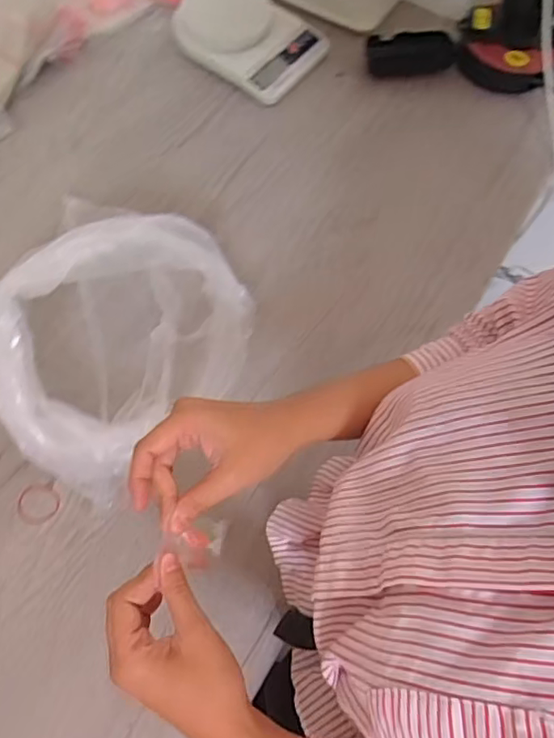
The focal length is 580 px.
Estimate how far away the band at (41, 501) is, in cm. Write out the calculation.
Endpoints: (15, 503), (61, 503)
Real size ~ 4.1 cm
Size in pixels = 61 - 15 = 46 px
Depth = focal length * real size / size in pixels = 580 * 4.1 / 46 = 51.7 cm
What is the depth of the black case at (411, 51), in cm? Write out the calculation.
Endpoints: (365, 57), (457, 51)
Real size ~ 11.6 cm
Size in pixels = sqrt((457 - 365)**2 + (57 - 51)**2) = 92 px
Depth = focal length * real size / size in pixels = 580 * 11.6 / 92 = 73.1 cm
